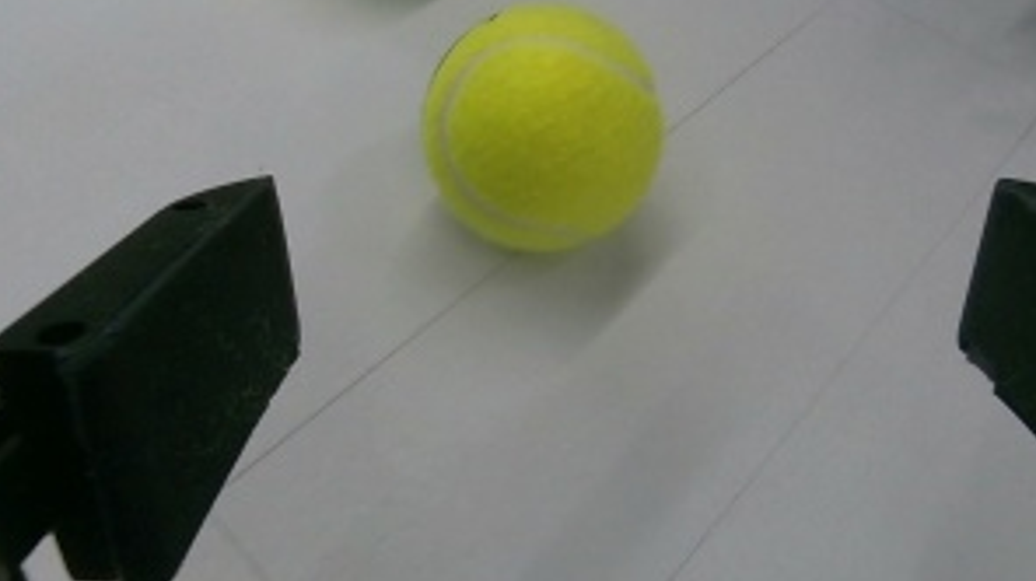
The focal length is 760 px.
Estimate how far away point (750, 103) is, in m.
0.276
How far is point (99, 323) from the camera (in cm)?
6.5
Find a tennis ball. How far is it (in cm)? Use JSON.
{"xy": [540, 113], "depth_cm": 18.2}
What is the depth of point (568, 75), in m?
0.184
